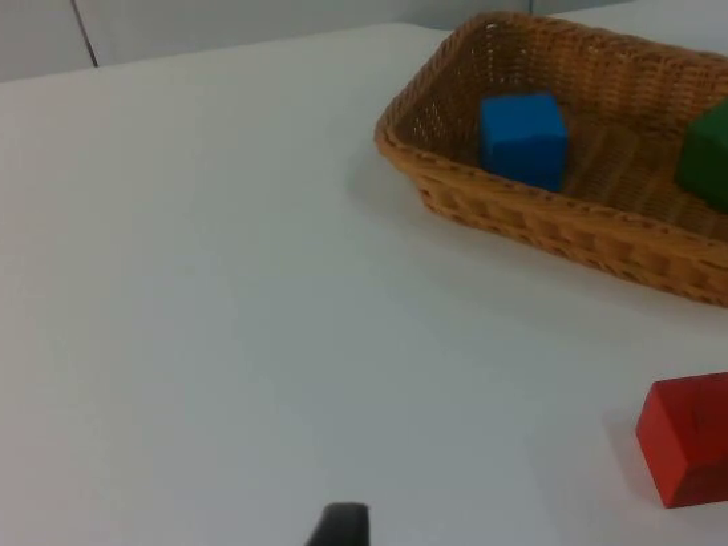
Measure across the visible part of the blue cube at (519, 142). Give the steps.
True size ≈ 5.5 cm
Edge pixels: (481, 142), (566, 142)
Size in pixels = 566 − 481 = 85 px
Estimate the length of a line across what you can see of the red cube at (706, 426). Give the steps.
True size ≈ 6.4 cm
Edge pixels: (699, 376), (718, 500)
Size in pixels = √((718 − 699)² + (500 − 376)²) = 125 px
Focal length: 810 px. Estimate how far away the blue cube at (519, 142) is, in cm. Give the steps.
Depth = focal length × true size / size in pixels = 810 × 5.5 / 85 = 52.4 cm
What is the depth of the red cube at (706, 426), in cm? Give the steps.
Depth = focal length × true size / size in pixels = 810 × 6.4 / 125 = 41.5 cm
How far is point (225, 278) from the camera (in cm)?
54.6
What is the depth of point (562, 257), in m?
0.545
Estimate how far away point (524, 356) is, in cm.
49.6
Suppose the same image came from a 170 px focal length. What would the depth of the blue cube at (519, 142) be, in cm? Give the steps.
Depth = focal length × true size / size in pixels = 170 × 5.5 / 85 = 11.0 cm
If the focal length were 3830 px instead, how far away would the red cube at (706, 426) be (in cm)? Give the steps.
Depth = focal length × true size / size in pixels = 3830 × 6.4 / 125 = 196.1 cm
